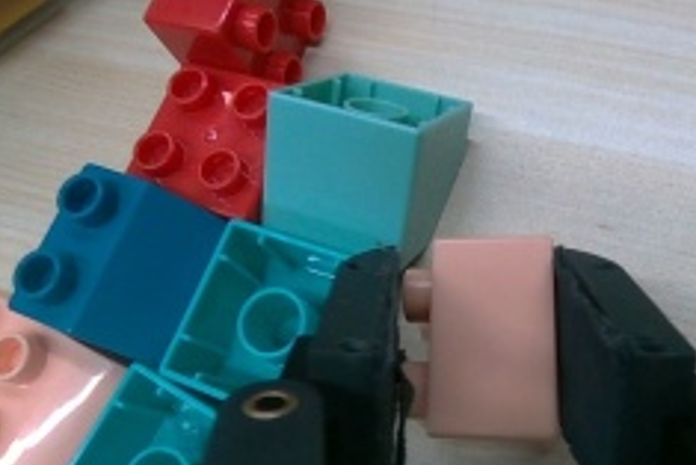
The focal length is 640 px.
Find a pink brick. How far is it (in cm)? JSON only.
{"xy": [490, 336], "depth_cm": 9.6}
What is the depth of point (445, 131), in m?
0.13
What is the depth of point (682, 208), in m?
0.13
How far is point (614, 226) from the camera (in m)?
0.13
